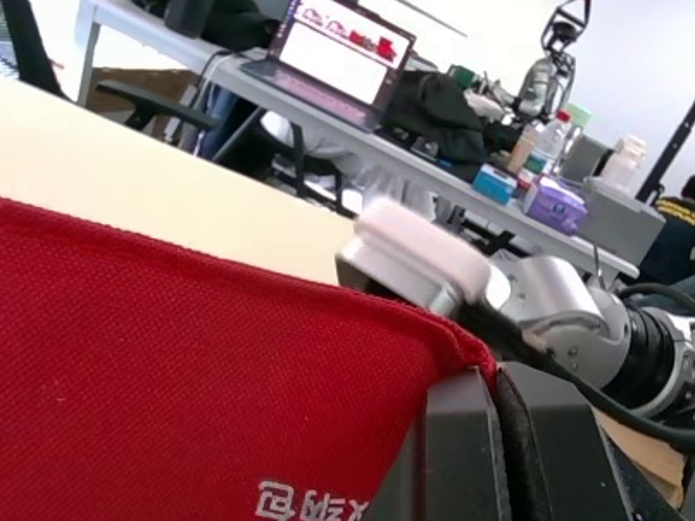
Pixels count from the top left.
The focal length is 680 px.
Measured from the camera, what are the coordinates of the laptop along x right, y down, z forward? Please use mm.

(-201, -570, 1462)

